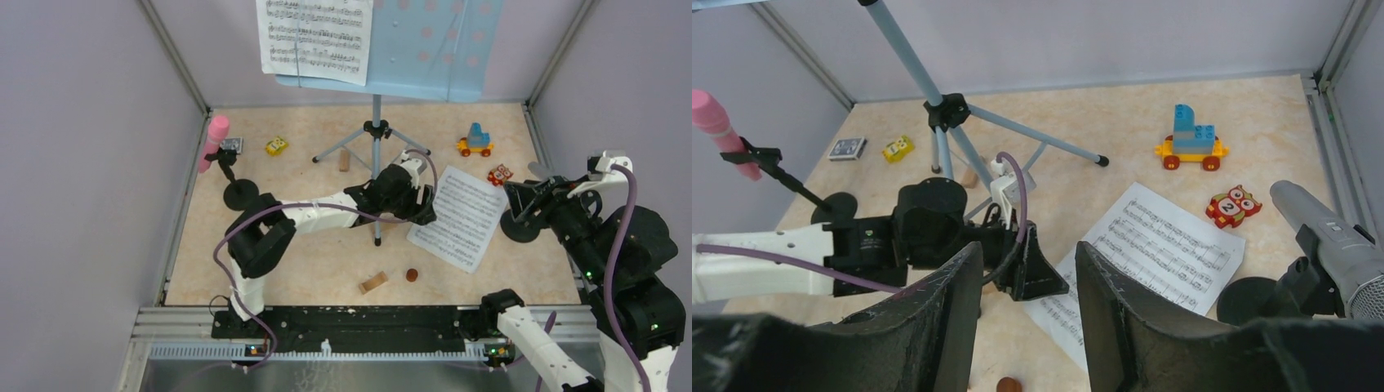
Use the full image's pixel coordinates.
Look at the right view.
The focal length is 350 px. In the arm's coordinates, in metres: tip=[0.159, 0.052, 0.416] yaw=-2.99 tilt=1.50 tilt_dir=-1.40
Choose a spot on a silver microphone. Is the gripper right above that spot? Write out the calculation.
Silver microphone: at (1337, 246)
Where the gripper would land: (1111, 387)
Error right in the image: about 0.194 m
Error up in the image: about 0.052 m
Image right, in the arm's axes = (cos(yaw), sin(yaw)) = (cos(-2.99), sin(-2.99)) = (-0.989, -0.151)
Image up, in the arm's axes = (-sin(yaw), cos(yaw)) = (0.151, -0.989)
Move = error right * image right + error up * image up = 0.194 * (-0.989, -0.151) + 0.052 * (0.151, -0.989) = (-0.184, -0.081) m
Goal = tip + move = (0.159, 0.052) + (-0.184, -0.081) = (-0.025, -0.029) m
Length of the move = sqrt((-0.184)^2 + (-0.081)^2) = 0.201 m
Lined up (within 0.02 m)? 0.201 >= 0.02, so no
